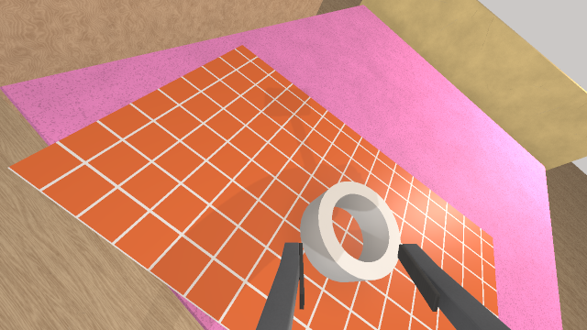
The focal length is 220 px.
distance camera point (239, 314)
Maybe 20.8 centimetres.
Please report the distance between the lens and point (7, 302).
70.3 centimetres.
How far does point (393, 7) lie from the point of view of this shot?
Somewhere near 68.6 centimetres.
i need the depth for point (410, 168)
Approximately 41.3 centimetres.
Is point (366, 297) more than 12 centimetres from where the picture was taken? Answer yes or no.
yes
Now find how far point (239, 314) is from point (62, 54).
~49.2 centimetres
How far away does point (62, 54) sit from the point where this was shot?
Estimated at 36.9 centimetres.
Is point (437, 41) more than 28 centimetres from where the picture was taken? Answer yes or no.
yes
